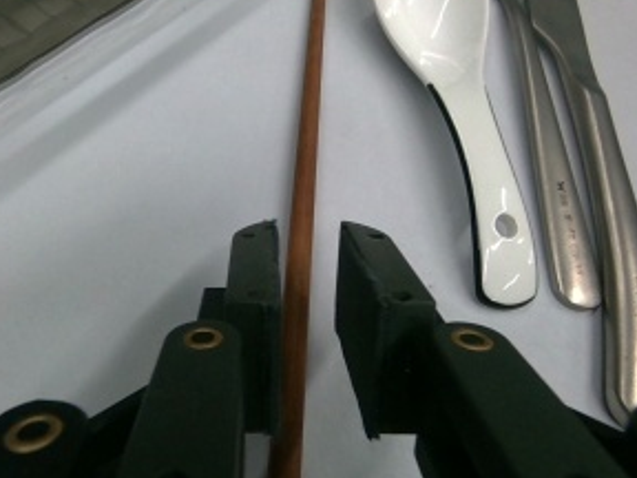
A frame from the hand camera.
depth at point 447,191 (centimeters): 15
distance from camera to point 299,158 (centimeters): 14
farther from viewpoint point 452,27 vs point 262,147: point 452,27
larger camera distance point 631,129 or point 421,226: point 631,129
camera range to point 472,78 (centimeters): 15
